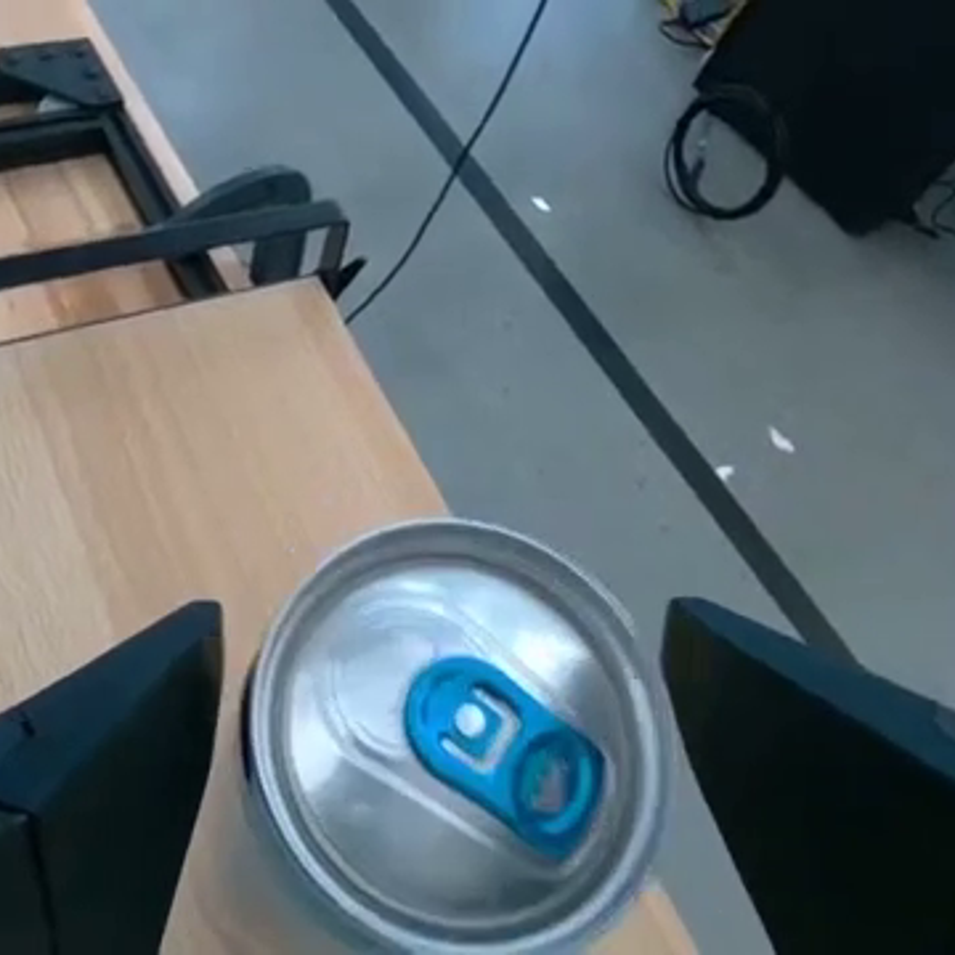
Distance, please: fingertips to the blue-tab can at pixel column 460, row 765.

It's 0.017 metres.

